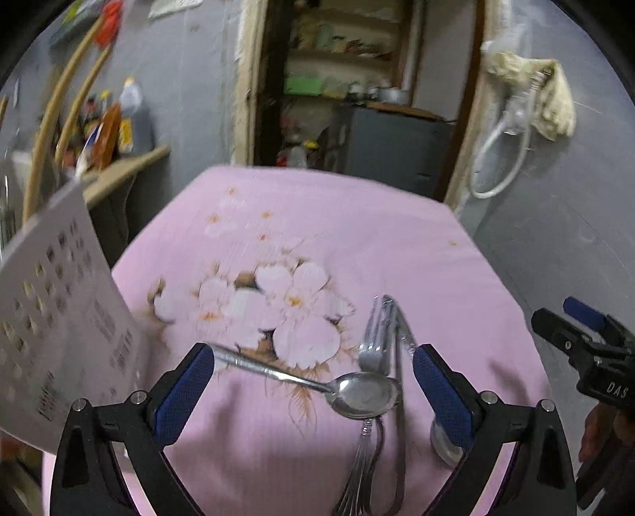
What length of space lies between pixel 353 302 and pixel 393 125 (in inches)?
37.52

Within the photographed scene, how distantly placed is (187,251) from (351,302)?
173 mm

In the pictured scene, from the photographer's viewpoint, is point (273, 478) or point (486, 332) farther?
point (486, 332)

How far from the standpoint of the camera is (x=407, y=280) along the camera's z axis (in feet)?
0.791

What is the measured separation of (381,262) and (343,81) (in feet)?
6.063

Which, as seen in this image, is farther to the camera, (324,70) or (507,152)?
(324,70)

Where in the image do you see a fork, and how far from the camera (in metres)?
(371, 357), 0.173 metres

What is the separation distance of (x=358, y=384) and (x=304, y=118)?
1.924 metres

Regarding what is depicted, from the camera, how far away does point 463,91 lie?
0.523 m

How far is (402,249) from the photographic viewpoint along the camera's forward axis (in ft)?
0.919

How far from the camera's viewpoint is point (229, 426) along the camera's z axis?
12.4 centimetres

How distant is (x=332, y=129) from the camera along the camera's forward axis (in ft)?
3.842

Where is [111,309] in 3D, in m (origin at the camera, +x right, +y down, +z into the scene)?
(-0.114, 0.018, 0.102)

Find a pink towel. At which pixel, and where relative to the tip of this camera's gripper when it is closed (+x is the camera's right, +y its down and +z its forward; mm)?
(417, 254), offset (126, -62, 148)

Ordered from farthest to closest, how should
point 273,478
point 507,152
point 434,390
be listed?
point 507,152 → point 273,478 → point 434,390

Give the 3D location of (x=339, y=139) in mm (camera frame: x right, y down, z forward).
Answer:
(119, -649, 1024)

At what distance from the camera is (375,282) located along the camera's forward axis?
233 mm

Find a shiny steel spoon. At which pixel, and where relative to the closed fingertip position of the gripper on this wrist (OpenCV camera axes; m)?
(317, 383), offset (0.003, 0.037, 0.024)

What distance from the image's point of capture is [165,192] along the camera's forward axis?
65.6cm

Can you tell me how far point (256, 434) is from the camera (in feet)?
0.405

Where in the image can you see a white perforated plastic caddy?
(59, 317)
